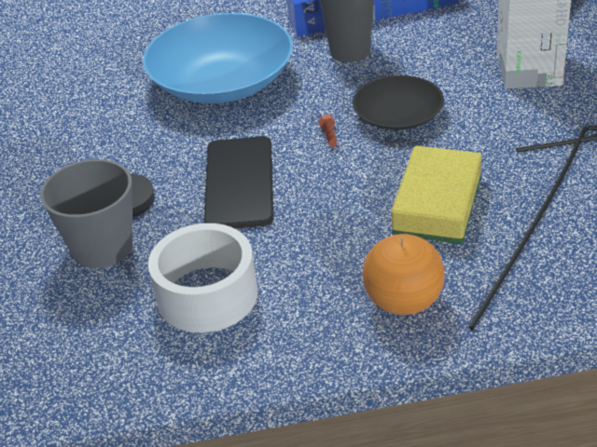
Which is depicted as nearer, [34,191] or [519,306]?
[519,306]

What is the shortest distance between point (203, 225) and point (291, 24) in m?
0.437

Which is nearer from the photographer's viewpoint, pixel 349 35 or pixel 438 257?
pixel 438 257

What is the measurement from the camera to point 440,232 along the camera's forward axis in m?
1.004

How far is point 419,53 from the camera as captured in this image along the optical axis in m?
1.265

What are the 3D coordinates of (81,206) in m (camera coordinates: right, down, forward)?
(-0.213, -0.017, 1.047)

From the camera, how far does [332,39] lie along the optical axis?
1.249m

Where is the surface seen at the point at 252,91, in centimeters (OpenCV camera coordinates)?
(-5.1, -14.7, 118.5)

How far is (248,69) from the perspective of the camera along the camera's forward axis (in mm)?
1263

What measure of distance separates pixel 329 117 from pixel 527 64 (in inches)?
8.94

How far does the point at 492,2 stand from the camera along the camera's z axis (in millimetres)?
1341

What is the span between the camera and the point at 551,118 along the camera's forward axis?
3.759 ft

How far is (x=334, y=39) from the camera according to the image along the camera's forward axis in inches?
49.08

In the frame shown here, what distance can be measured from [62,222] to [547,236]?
17.77 inches

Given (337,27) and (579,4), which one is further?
(579,4)

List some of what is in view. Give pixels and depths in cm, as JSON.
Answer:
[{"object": "cup", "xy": [89, 195], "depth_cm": 104.5}, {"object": "phone", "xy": [239, 182], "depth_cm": 109.3}]

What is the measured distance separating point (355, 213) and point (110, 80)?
394mm

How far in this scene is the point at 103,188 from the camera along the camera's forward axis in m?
1.043
